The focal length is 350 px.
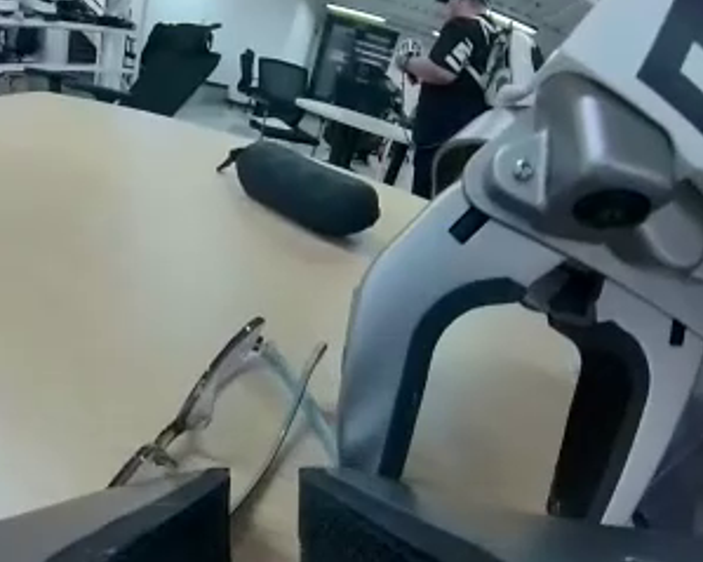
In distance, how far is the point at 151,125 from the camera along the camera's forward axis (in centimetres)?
52.6

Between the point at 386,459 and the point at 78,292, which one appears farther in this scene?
the point at 78,292

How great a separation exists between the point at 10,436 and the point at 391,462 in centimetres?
14.4

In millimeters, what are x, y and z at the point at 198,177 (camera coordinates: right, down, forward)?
(-175, -125, 381)

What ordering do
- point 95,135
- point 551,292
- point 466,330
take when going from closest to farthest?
point 551,292, point 466,330, point 95,135

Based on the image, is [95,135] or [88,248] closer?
[88,248]

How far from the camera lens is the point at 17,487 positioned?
0.076m

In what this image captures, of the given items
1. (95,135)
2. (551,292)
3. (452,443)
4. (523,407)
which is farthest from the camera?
(95,135)

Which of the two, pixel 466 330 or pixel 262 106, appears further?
pixel 262 106

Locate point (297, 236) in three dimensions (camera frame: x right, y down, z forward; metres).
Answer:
(-0.050, -0.043, 0.334)

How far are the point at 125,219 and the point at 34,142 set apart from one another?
0.865 ft

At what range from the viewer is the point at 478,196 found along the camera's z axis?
9.6cm

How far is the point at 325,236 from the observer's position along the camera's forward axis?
35.8cm

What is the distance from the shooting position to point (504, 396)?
24.1 cm

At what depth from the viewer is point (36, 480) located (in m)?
0.082

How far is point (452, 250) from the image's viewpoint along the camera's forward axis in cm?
10.2

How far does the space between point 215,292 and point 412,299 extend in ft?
0.501

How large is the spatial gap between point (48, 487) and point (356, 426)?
0.368 feet

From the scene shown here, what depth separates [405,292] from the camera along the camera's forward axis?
0.350ft

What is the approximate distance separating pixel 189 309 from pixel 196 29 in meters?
1.734

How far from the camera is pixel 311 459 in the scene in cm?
14.4

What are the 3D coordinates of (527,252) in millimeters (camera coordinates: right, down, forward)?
(48, -8, 96)

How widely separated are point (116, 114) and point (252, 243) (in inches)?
20.38
